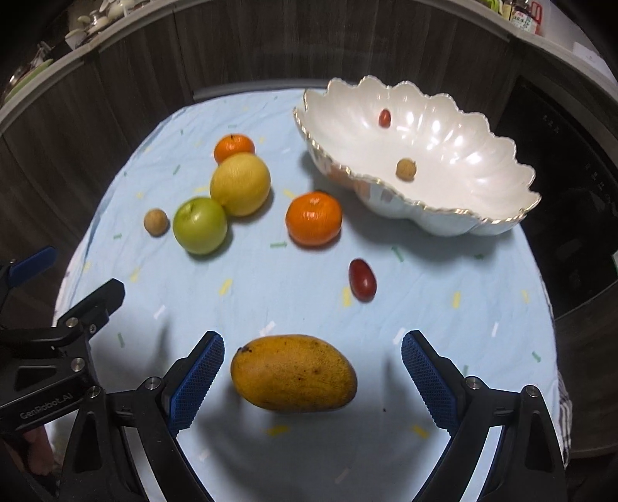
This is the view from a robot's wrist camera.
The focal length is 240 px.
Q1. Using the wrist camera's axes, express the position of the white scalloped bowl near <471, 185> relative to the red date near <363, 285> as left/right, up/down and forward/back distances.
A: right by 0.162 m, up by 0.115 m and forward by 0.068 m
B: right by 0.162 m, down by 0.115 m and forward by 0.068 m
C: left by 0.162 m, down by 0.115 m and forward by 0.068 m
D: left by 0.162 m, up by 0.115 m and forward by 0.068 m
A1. A

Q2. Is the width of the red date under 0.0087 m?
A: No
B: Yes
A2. A

